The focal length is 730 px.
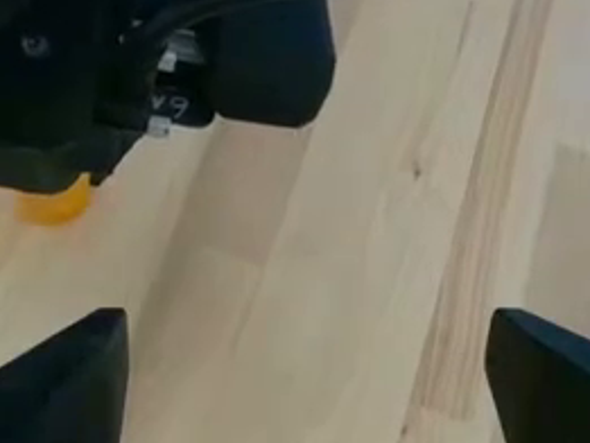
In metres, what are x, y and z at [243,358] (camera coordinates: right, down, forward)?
(-0.028, 0.071, 0.378)

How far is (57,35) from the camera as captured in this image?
0.528 ft

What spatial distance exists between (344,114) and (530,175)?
0.12 m

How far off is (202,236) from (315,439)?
0.398ft

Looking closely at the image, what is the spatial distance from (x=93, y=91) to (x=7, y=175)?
1.36 inches

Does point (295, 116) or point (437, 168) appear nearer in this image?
point (295, 116)

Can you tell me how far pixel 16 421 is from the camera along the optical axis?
69 mm

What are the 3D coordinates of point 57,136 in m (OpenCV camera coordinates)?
(-0.053, -0.019, 0.158)

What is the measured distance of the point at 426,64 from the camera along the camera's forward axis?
0.46 m

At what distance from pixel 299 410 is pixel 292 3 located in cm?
22.5

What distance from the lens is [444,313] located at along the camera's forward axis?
1.335 feet

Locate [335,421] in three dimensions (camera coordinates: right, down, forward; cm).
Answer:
(2.0, 10.2, 37.6)

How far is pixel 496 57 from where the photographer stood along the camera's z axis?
0.47 metres

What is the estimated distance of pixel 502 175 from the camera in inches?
17.44

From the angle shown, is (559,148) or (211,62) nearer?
(211,62)

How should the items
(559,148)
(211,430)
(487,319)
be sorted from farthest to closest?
(559,148) → (487,319) → (211,430)

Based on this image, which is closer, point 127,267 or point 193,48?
point 193,48

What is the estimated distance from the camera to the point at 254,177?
41.2 cm

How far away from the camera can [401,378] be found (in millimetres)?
390

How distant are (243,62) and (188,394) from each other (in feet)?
0.68

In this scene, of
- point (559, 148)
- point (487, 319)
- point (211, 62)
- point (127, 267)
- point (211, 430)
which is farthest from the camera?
point (559, 148)

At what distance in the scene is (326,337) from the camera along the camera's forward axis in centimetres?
39.0

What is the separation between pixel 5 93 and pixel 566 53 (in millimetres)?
409
